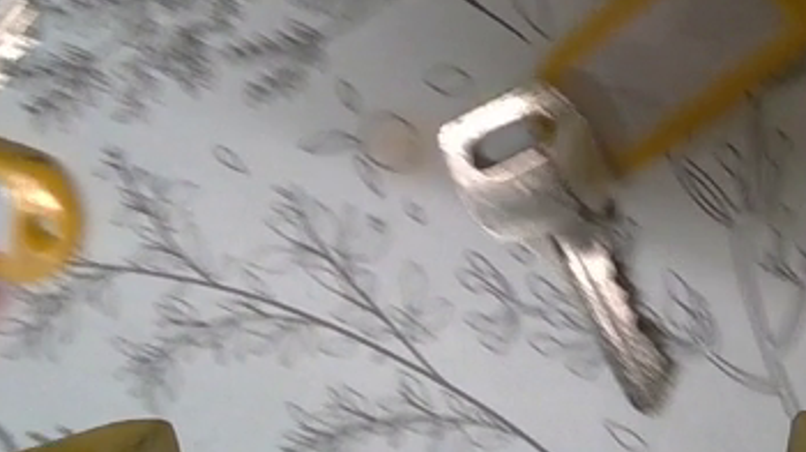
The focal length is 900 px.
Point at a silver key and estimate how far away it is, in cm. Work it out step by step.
Pixel: (526, 167)
Edges: (494, 99), (649, 409)
Apparent size = sqrt((649 - 494)^2 + (409 - 99)^2) = 347 px
Physical size: about 5.3 cm
Depth = focal length * physical size / apparent size = 900 * 5.3 / 347 = 13.7 cm
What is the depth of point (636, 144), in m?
0.130
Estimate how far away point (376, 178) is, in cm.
14.2
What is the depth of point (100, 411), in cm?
16.3
